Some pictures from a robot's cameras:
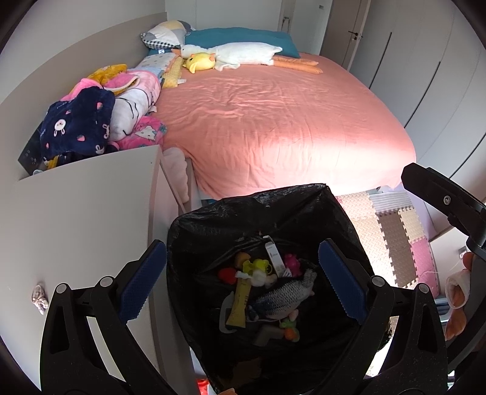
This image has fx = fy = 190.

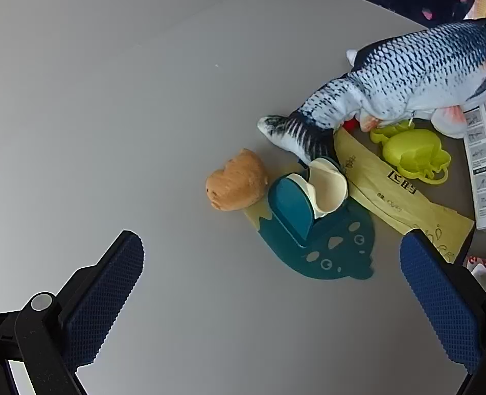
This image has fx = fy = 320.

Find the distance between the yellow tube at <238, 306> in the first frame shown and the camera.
about 372 mm
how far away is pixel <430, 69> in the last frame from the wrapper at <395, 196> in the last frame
about 100 mm
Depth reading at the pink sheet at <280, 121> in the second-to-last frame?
about 790 mm
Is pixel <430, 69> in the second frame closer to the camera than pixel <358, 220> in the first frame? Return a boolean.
true
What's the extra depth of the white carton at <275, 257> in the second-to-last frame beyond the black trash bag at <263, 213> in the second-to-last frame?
about 83 mm
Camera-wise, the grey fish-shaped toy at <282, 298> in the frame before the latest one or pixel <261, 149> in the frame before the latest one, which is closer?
the grey fish-shaped toy at <282, 298> in the frame before the latest one
